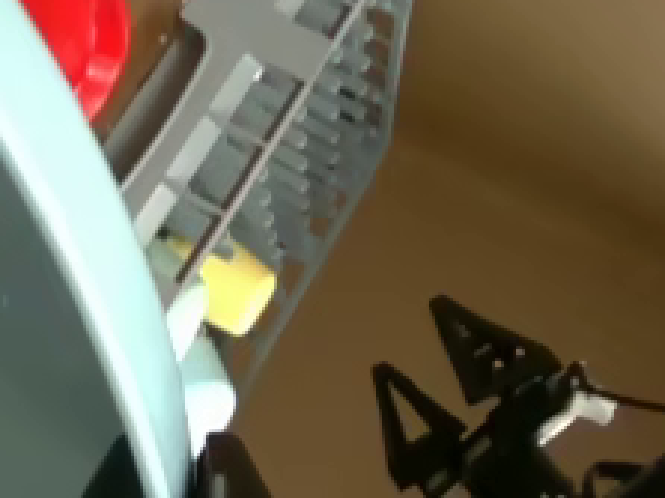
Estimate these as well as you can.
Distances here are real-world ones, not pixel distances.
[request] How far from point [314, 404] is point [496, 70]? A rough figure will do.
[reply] 40 centimetres
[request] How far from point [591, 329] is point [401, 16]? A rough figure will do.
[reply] 47 centimetres
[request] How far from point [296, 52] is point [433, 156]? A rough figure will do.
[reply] 57 centimetres
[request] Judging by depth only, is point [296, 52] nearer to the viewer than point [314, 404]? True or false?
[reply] true
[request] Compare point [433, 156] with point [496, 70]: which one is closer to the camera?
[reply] point [496, 70]
